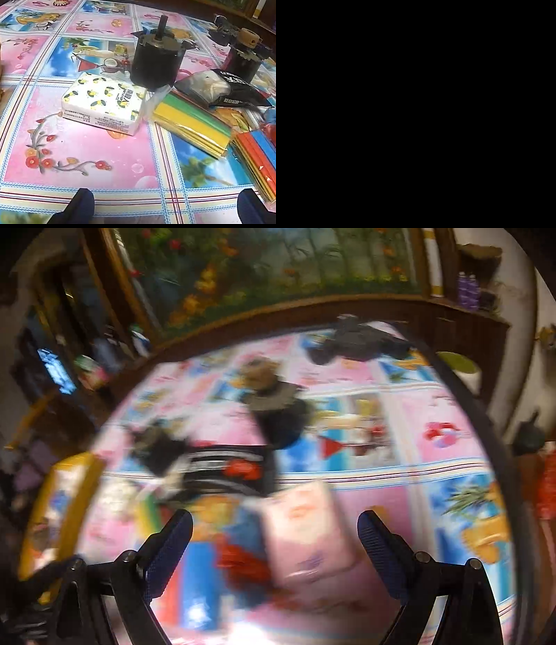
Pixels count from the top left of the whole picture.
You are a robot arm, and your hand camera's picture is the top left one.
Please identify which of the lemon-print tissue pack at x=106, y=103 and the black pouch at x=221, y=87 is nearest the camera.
The lemon-print tissue pack.
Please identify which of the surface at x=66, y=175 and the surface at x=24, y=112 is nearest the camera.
The surface at x=66, y=175.
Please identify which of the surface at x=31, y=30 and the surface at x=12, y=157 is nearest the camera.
The surface at x=12, y=157.
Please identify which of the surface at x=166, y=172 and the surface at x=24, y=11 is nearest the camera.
The surface at x=166, y=172.
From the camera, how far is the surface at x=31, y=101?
Roughly 21.1 cm.
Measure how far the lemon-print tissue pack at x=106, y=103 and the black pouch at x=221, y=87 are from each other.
Roughly 13.8 cm.
